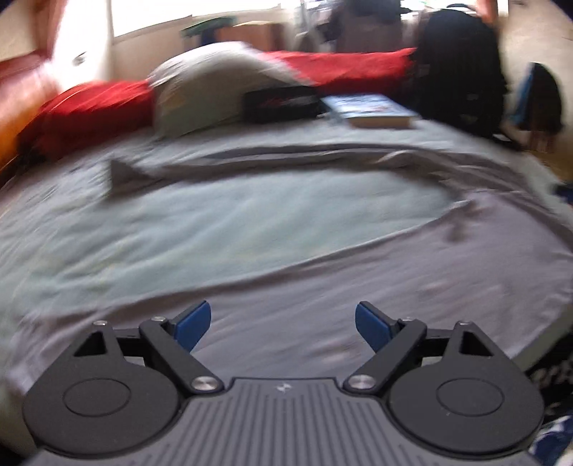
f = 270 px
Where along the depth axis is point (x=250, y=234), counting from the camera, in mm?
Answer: 287 millimeters from the camera.
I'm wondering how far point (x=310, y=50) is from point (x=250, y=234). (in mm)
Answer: Around 1992 millimeters.
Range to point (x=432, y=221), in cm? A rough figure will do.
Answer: It's roughly 29 centimeters from the lens.
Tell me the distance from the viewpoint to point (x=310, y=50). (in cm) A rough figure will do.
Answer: 164 centimeters.
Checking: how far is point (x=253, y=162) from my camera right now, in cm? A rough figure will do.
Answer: About 40 centimeters.
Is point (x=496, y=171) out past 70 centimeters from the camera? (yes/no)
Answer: no
